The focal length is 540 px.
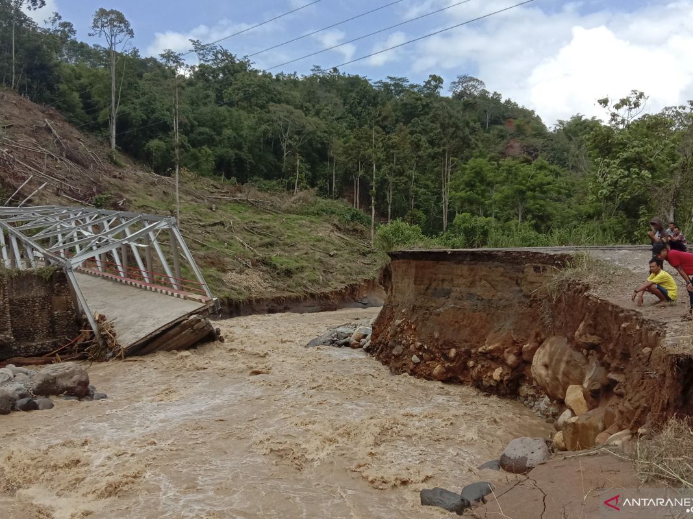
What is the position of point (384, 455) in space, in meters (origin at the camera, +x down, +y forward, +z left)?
(3.12, 8.62, -0.61)

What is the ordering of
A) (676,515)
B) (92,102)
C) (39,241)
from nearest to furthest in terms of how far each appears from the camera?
(676,515), (39,241), (92,102)

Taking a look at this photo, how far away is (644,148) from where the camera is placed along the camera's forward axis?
1902cm

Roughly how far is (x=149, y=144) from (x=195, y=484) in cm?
4312

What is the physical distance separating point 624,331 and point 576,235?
12.3m

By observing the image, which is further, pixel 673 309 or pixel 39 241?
pixel 39 241

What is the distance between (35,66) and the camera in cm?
4812

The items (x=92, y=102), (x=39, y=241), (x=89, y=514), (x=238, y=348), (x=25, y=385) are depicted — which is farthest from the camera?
(x=92, y=102)

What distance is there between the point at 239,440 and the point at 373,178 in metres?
38.2

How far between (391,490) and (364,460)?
0.96 metres

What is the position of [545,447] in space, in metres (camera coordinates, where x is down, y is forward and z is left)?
(2.75, 7.88, -2.90)

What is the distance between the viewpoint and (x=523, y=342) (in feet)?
38.0

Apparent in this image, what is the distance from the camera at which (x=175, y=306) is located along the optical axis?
17052mm

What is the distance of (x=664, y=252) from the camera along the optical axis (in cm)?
800

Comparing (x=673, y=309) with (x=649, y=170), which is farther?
(x=649, y=170)

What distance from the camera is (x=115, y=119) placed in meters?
46.7

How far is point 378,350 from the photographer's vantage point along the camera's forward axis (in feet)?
53.7

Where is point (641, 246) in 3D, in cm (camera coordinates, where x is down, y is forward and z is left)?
(-32, 1347, -736)

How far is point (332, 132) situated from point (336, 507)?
51.3 meters

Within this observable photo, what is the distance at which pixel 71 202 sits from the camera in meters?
34.0

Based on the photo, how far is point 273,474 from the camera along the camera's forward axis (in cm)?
799

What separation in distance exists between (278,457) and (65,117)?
47.7 metres

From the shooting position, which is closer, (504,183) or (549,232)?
(549,232)
